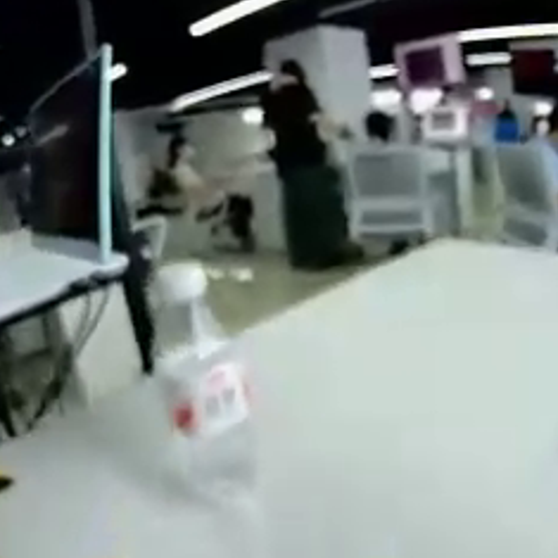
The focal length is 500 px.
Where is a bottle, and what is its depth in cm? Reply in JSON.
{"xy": [203, 376], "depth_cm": 33.0}
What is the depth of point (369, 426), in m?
0.431
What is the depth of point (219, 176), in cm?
443.6
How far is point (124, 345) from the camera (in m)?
1.990
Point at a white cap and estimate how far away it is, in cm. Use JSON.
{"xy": [181, 281], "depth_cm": 31.9}
